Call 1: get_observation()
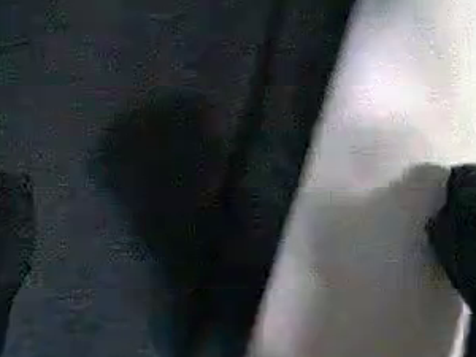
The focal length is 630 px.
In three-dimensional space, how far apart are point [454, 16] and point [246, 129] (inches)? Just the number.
2.2

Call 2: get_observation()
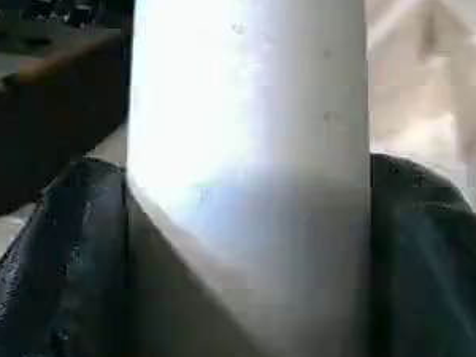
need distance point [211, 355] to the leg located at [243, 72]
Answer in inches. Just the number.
1.5

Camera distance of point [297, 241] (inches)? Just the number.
3.4

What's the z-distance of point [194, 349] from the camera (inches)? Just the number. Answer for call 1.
5.9

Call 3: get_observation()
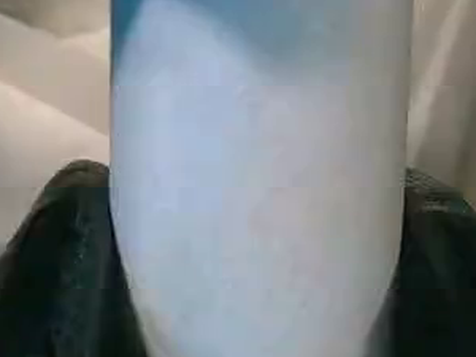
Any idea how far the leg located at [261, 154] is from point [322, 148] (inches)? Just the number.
0.3

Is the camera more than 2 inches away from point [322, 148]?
Yep.

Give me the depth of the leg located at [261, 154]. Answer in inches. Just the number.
3.0

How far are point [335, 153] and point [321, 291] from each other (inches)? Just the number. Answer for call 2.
0.8

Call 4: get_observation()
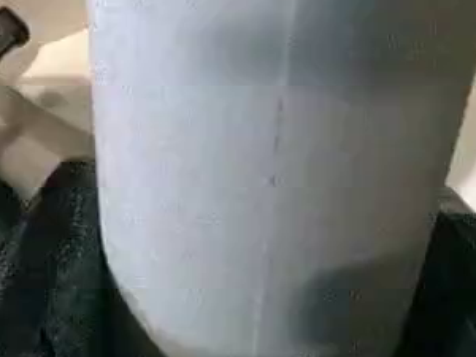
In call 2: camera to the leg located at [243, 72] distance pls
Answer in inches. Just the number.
3.5

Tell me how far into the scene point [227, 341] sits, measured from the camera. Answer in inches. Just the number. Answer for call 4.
2.8

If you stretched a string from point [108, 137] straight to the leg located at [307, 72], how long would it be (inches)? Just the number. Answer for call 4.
1.0

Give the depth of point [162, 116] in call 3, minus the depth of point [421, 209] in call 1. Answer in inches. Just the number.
-1.4

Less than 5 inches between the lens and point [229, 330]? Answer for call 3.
Yep.

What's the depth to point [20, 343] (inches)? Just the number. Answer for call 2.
2.4

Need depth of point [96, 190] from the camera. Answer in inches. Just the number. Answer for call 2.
3.5

